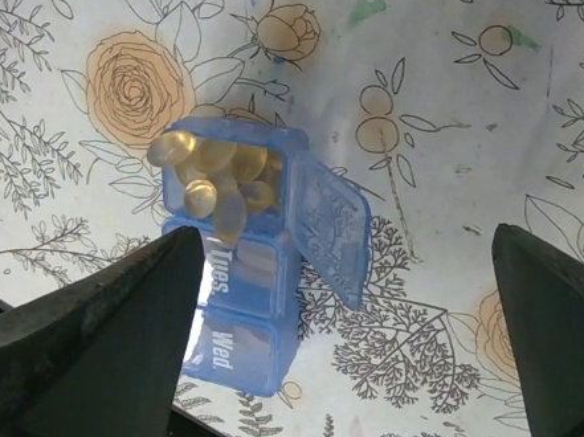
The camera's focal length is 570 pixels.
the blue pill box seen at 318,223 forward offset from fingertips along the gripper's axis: 5 millimetres
